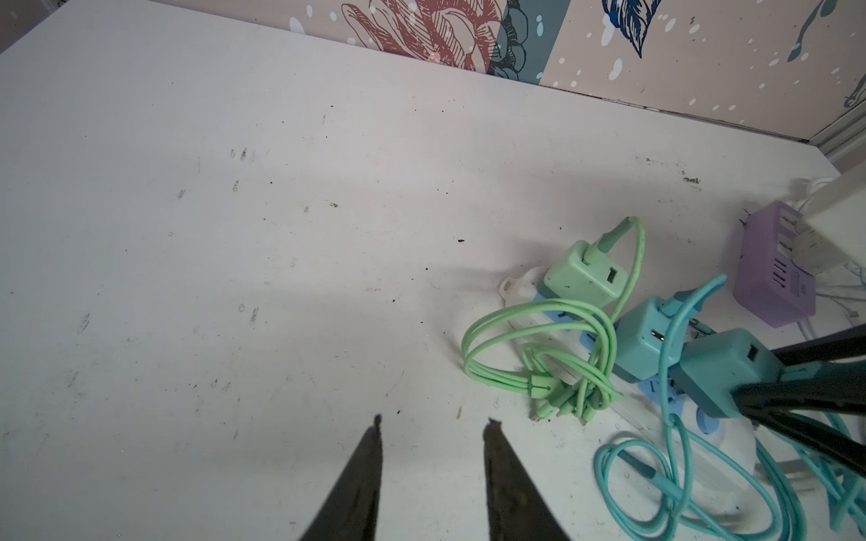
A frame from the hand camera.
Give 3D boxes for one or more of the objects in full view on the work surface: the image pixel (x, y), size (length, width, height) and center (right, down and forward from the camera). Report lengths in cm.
1. green cable: [594, 391], [14.6, 8.4, 8.5], [10.4, 4.1, 21.3] cm

